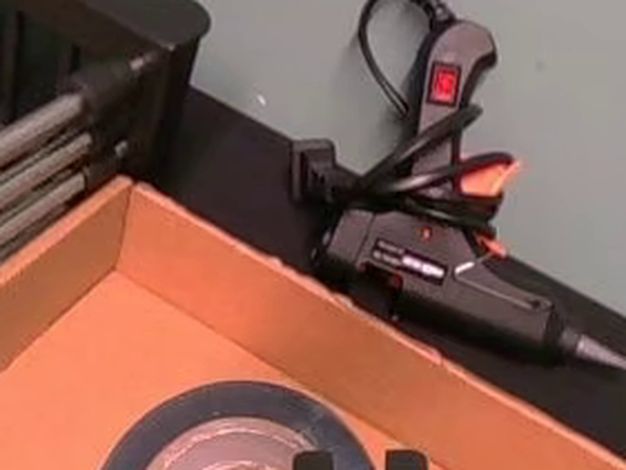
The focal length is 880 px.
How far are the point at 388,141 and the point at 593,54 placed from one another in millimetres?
94

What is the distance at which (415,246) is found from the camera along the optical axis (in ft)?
1.040

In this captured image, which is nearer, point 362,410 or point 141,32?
point 141,32

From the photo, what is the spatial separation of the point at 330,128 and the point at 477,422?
161 mm

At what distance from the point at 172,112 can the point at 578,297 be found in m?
0.189

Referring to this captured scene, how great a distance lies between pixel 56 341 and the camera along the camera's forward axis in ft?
0.907

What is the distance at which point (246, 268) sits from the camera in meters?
0.277

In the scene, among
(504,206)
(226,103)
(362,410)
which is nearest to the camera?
(362,410)

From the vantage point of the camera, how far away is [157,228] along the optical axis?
0.940 ft

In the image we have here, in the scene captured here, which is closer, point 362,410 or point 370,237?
point 362,410

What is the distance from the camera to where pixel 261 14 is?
0.369 m

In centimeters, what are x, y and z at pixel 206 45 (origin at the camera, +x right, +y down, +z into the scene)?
(-4.8, -8.5, 39.2)

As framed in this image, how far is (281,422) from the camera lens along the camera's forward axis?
0.189 metres

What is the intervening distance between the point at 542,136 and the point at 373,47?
7.6 centimetres

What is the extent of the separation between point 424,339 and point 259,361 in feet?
0.223

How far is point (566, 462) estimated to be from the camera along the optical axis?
0.259 metres

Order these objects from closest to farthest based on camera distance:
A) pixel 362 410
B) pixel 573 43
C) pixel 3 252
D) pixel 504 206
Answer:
1. pixel 3 252
2. pixel 362 410
3. pixel 573 43
4. pixel 504 206

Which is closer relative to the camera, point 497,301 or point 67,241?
point 67,241

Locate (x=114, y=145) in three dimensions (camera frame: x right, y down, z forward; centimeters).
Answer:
(-6.2, -2.8, 27.5)

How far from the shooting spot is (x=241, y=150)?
38.0cm

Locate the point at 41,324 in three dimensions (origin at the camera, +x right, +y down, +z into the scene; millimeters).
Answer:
(-84, 27, 274)

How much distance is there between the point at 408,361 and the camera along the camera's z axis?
0.875 feet

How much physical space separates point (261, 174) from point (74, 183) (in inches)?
4.60
